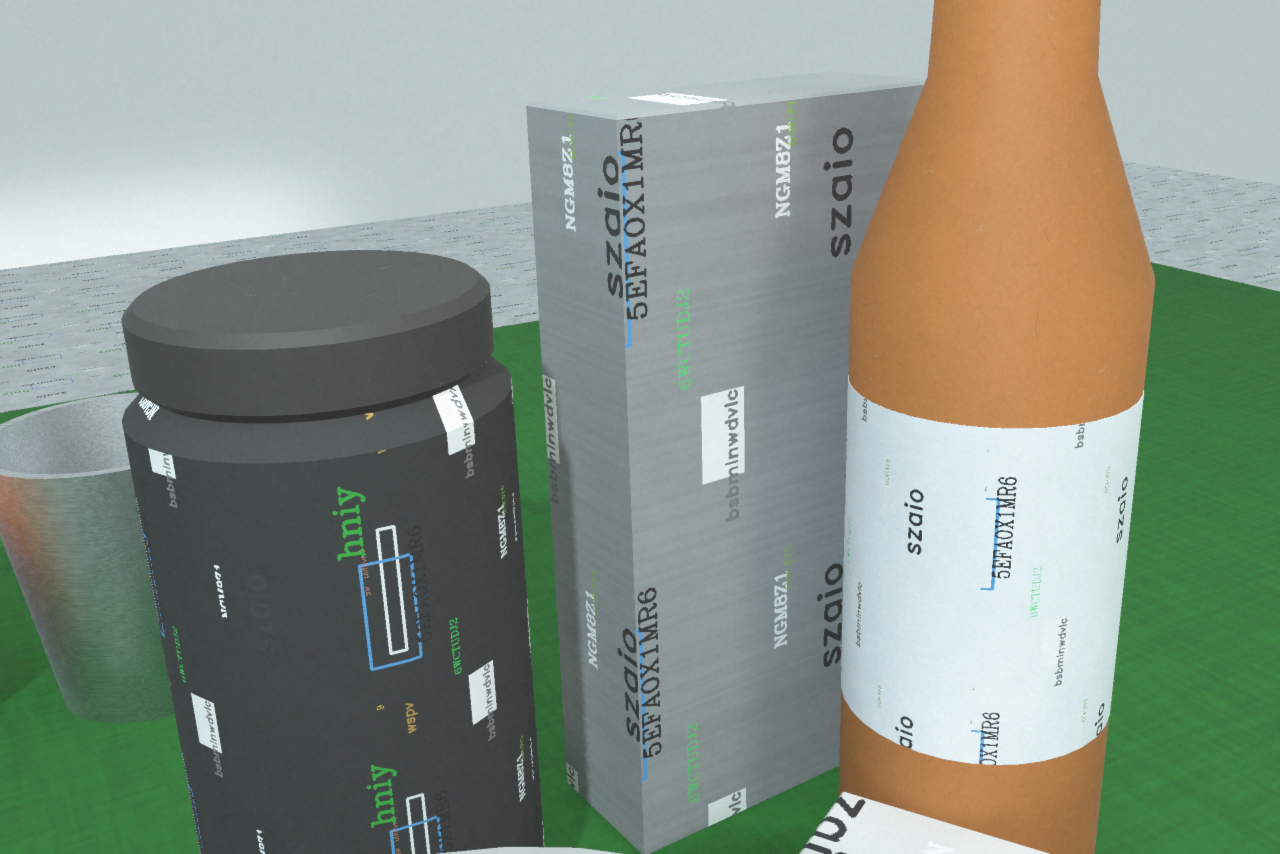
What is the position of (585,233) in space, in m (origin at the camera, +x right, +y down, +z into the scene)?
(-0.011, -0.040, 0.269)

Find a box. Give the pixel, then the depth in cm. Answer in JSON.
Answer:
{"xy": [702, 428], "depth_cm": 28.3}

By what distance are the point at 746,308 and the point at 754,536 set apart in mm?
55

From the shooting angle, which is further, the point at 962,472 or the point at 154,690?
the point at 154,690

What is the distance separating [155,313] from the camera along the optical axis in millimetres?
218

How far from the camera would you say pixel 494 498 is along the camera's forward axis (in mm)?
232

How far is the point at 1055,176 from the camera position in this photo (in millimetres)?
239

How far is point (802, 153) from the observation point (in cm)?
27.8

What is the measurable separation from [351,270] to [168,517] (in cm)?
5.7

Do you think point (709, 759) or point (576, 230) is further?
point (709, 759)

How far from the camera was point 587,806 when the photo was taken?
329mm

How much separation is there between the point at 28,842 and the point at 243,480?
0.566ft

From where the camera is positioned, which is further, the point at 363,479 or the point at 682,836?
the point at 682,836

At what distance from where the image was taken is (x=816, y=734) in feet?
1.089

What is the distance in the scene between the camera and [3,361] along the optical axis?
10.709ft

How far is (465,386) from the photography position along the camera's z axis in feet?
0.744

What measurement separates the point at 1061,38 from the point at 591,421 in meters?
0.121

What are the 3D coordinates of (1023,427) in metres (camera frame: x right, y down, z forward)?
(0.073, 0.000, 0.247)
